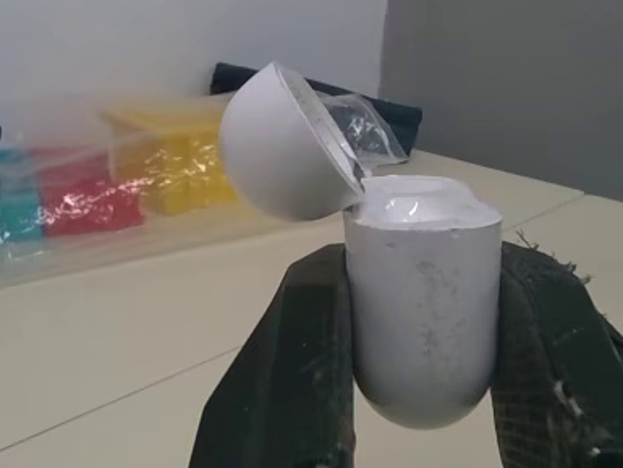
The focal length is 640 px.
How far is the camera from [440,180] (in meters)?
0.08

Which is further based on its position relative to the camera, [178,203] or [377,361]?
[178,203]

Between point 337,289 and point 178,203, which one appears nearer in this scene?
point 337,289

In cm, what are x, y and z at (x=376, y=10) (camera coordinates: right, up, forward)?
(9.8, 33.6, 93.5)

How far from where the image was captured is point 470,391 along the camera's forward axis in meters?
0.08

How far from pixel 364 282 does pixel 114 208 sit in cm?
40.5

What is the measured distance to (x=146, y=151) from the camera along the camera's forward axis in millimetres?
483

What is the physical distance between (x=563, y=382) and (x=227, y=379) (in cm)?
3.5

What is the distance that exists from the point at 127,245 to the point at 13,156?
14.5 centimetres

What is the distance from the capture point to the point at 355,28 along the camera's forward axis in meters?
0.91

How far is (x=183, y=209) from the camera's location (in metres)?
0.50

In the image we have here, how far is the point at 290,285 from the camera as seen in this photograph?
0.08m

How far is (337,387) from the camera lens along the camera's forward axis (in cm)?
6.5

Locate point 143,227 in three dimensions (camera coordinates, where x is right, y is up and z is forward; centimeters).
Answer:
(-12.3, 0.5, 47.8)

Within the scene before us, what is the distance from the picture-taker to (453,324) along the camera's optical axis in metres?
0.08

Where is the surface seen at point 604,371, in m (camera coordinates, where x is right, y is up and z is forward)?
(0.030, -0.014, 0.063)

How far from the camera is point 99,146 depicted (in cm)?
49.4

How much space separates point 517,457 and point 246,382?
0.107 ft
